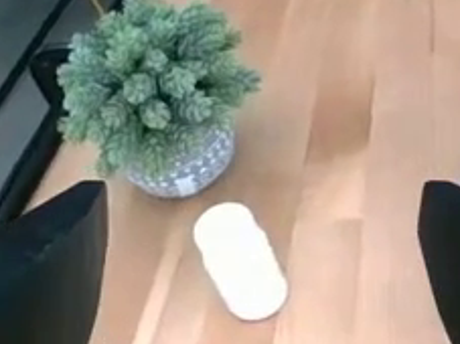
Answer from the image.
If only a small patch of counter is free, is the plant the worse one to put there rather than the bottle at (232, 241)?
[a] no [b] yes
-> b
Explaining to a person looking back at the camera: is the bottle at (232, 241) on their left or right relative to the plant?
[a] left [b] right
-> a
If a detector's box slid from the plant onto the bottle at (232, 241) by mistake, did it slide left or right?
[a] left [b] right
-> b
